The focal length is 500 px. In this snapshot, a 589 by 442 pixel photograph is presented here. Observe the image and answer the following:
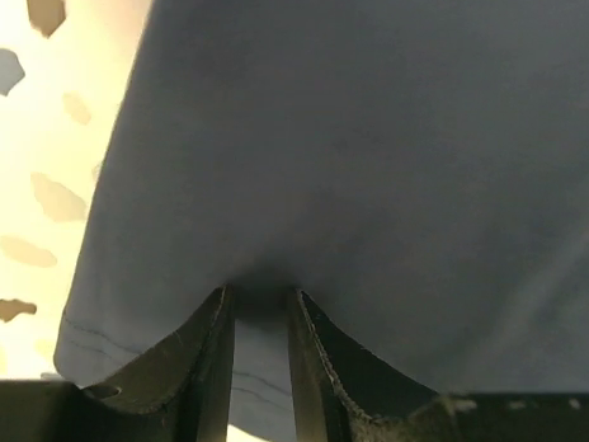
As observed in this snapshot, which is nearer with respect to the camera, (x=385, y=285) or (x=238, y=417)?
(x=385, y=285)

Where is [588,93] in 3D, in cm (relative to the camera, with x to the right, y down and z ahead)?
(6.7, -2.9, 11.8)

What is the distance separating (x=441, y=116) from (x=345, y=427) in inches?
3.28

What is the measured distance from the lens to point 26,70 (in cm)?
13.4

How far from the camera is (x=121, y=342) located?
167mm

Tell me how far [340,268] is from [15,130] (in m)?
0.104

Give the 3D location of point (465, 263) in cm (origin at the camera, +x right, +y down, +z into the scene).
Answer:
(4.6, 1.2, 13.8)

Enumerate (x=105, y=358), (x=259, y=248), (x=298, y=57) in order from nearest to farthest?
(x=298, y=57), (x=259, y=248), (x=105, y=358)

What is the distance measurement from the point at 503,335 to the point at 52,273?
0.146m

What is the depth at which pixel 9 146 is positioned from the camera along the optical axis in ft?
0.478

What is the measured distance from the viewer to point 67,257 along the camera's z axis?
0.162 meters

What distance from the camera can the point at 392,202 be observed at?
135mm

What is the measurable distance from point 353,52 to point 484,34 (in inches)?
1.12

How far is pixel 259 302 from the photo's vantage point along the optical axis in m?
0.155

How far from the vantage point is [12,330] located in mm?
182

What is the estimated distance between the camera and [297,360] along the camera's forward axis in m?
0.129

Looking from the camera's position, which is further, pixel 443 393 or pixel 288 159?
pixel 443 393
